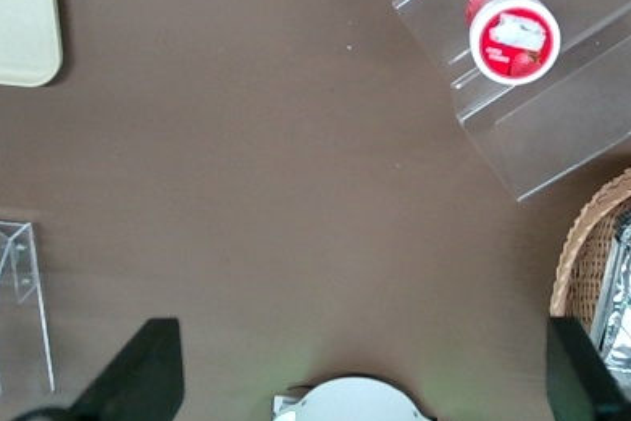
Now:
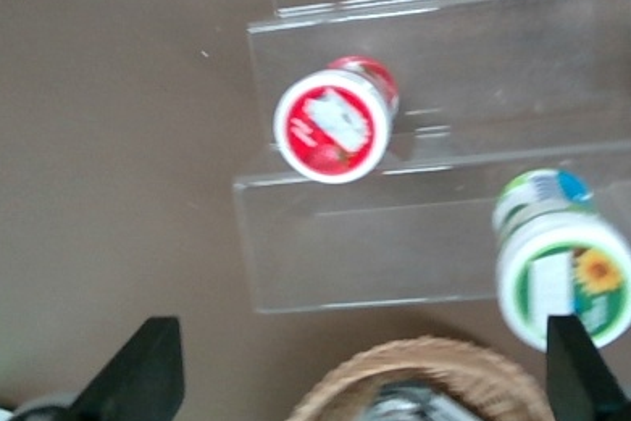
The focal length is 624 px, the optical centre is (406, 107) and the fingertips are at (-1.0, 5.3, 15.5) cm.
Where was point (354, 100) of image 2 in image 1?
[523, 12]
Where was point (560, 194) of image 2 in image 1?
out of view
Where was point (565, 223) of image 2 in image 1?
out of view
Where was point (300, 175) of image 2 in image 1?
[508, 86]
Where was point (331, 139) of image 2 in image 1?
[520, 49]
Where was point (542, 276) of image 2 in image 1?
out of view
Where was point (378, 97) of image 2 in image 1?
[537, 1]
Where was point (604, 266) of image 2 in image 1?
out of view
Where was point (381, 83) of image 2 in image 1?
out of view
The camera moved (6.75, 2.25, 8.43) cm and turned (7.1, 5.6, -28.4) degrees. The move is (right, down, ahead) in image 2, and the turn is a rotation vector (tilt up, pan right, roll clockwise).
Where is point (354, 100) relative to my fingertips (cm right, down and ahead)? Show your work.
Match in image 1: (523, 12)
Lens distortion: small
With the camera's turn undone = (523, 12) rotated by (-7.1, -5.6, 28.4) degrees = (474, 139)
Parallax in x = 474 - 354 = 120 px
Pixels from centre = 474 - 406 = 68 px
Depth = (focal length * move right - pixels from centre * move ahead) / parallax = (624 * 6.75 - 68 * 8.43) / 120 = (4212 - 573.24) / 120 = 3638.76 / 120 = 30.3 cm
Right of the camera = (x - centre x) * depth / focal length = (354 - 406) * 30.3 / 624 = -2.5 cm
Down from the camera = (y - centre y) * depth / focal length = (100 - 107) * 30.3 / 624 = -0.3 cm
Offset = (right, down, depth) - fingertips = (-2.5, -0.3, 30.3) - (-1.0, 5.3, 15.5) = (-1.5, -5.6, 14.8) cm
Would closing now pinch that exact spot? no
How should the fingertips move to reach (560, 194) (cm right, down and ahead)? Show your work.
Match in image 1: out of view, so can't triangulate
Depth ≈ 29.0 cm
Right of the camera = (x - centre x) * depth / focal length = (560 - 406) * 29.0 / 624 = 7.2 cm
Down from the camera = (y - centre y) * depth / focal length = (194 - 107) * 29.0 / 624 = 4.0 cm
Offset = (right, down, depth) - fingertips = (7.2, 4.0, 29.0) - (-1.0, 5.3, 15.5) = (8.2, -1.3, 13.5) cm
Would closing now pinch that exact spot? no
